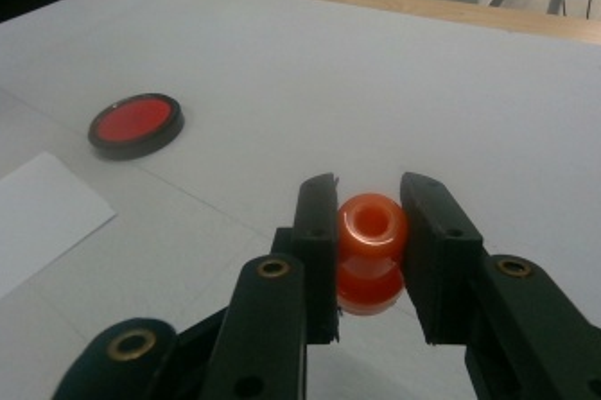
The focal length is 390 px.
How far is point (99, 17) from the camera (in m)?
0.492
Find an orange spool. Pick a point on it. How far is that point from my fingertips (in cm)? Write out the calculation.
Where the fingertips would meet: pixel (365, 207), depth: about 11.2 cm
Orange spool: pixel (370, 216), depth: about 9.5 cm
Forward = object depth - fingertip depth = 9.5 - 11.2 = -1.7 cm
Right of the fingertips: about 0.0 cm
Down from the fingertips: about 0.1 cm
Straight-line distance = sqrt(forward^2 + right^2 + down^2) = sqrt((-1.7)^2 + 0.0^2 + 0.1^2) = 1.7 cm
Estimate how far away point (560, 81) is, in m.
0.297
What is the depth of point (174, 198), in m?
0.248
